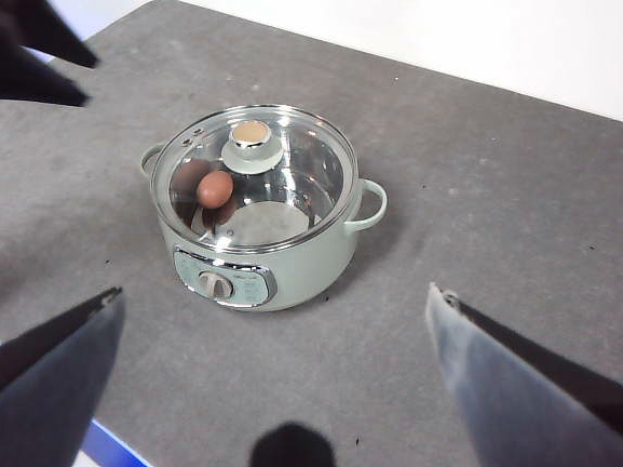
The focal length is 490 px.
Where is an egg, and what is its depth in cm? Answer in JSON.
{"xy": [215, 187], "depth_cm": 61.7}
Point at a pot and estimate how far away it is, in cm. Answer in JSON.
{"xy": [257, 256], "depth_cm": 48.9}
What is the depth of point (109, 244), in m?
0.672
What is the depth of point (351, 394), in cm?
52.0
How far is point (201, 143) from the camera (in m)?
0.609
